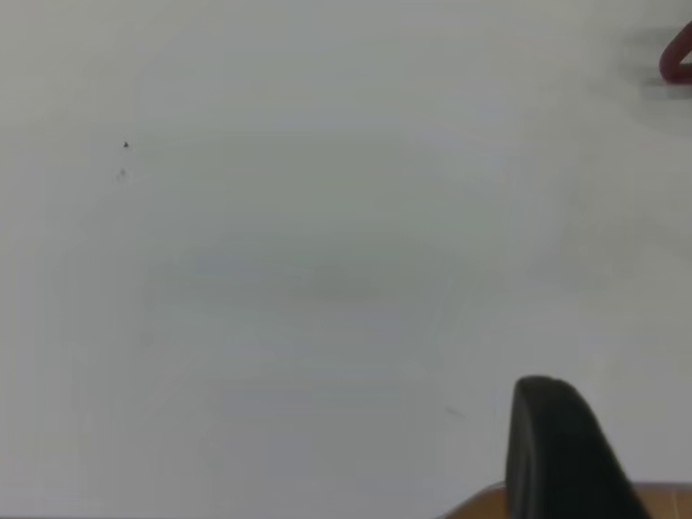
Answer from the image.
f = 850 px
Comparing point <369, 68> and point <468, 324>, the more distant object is point <369, 68>.
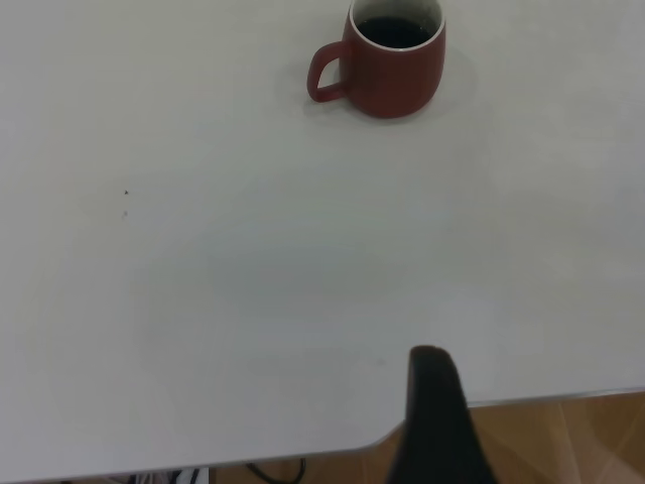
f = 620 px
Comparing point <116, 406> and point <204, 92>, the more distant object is point <204, 92>.
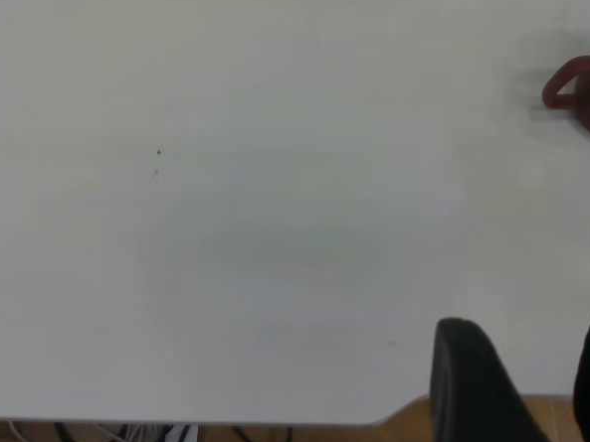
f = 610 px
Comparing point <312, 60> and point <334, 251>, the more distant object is point <312, 60>.
